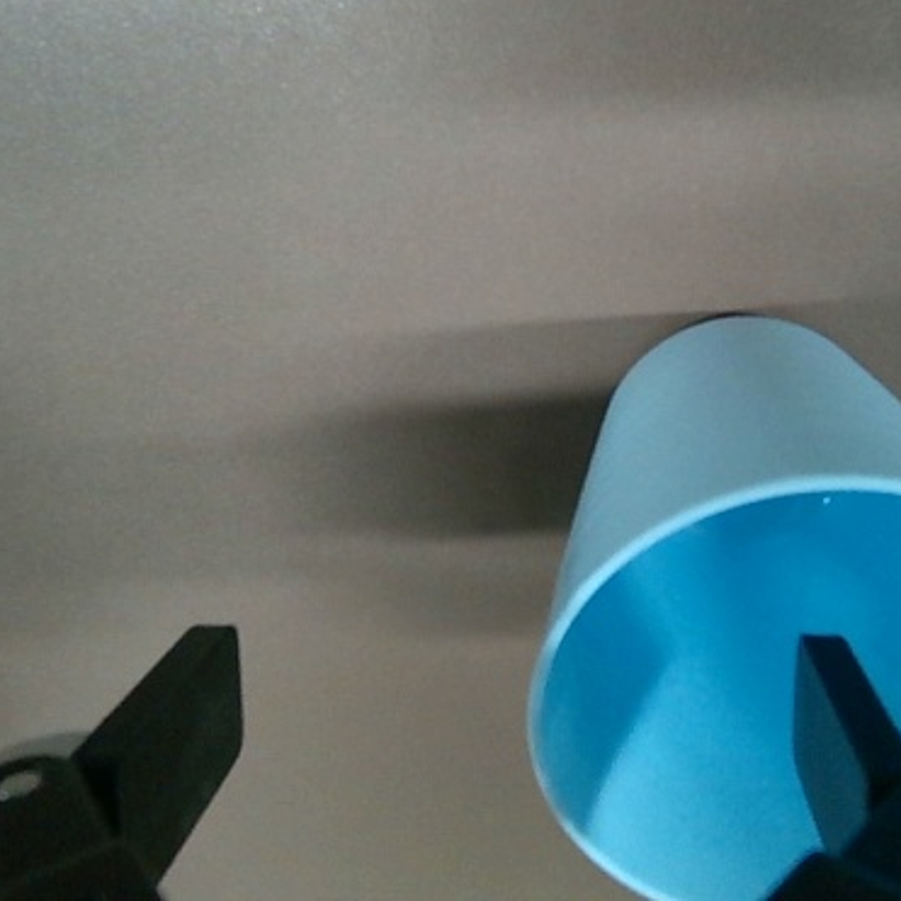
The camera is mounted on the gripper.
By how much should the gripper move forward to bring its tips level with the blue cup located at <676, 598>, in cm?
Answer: 2.6 centimetres.
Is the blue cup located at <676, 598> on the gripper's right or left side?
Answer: Right.
